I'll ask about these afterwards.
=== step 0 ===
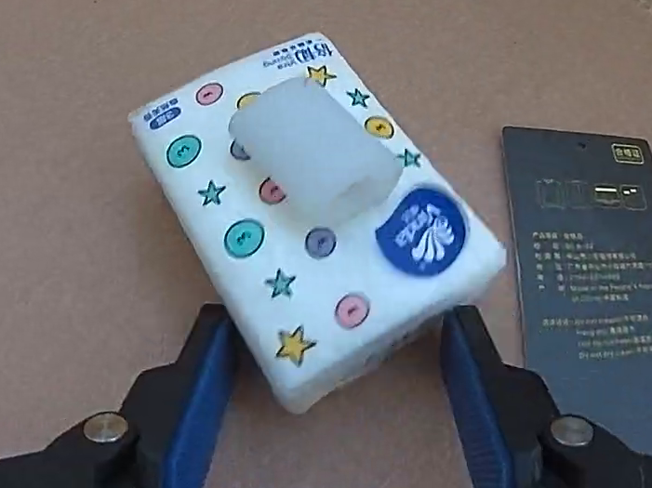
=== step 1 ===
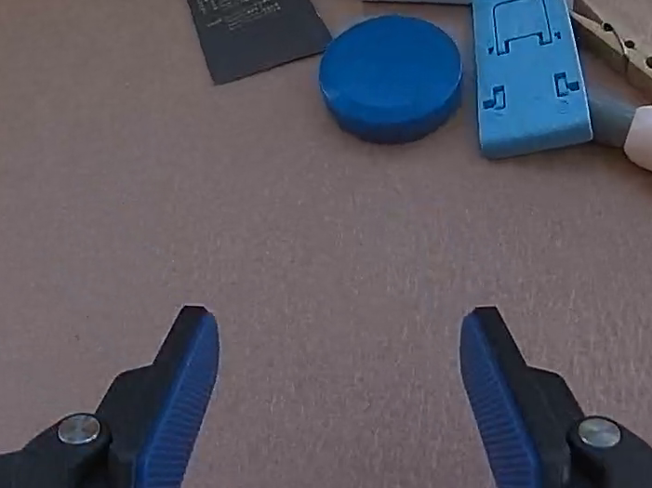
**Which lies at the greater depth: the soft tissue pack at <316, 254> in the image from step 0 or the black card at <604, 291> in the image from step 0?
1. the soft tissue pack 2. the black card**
2. the black card

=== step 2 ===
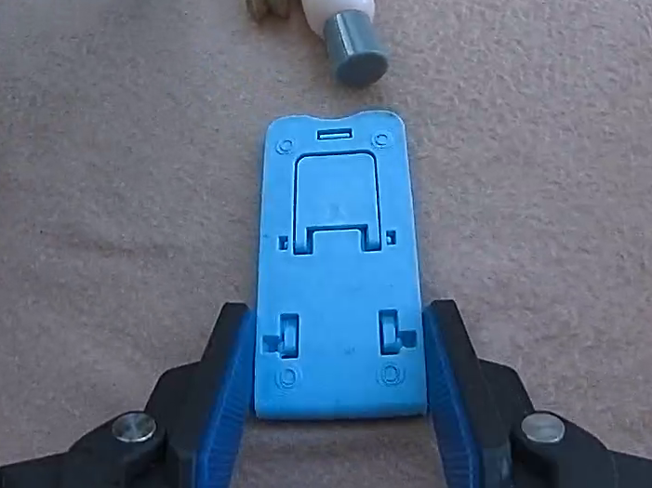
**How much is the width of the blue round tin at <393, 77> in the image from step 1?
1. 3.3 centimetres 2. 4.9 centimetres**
2. 4.9 centimetres

